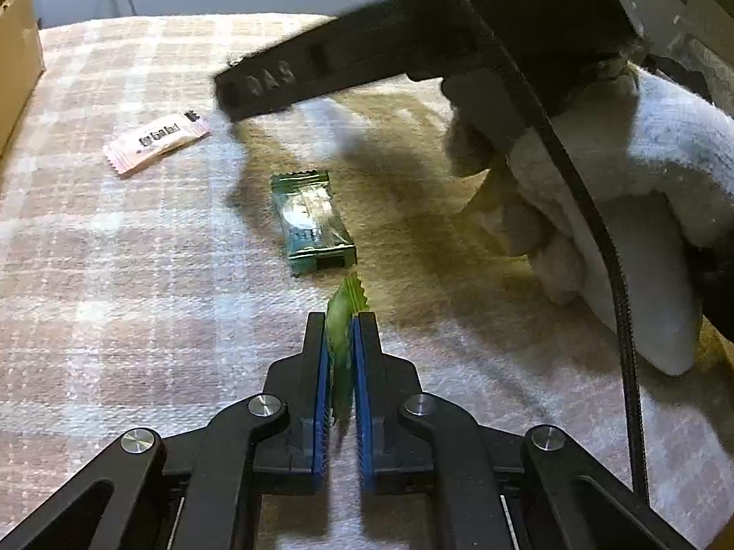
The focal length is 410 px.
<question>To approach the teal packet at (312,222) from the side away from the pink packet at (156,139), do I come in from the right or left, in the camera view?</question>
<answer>right</answer>
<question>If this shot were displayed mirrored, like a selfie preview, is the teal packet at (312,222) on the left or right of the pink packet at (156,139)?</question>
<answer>left</answer>
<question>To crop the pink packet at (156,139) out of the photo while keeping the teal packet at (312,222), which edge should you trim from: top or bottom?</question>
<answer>top</answer>
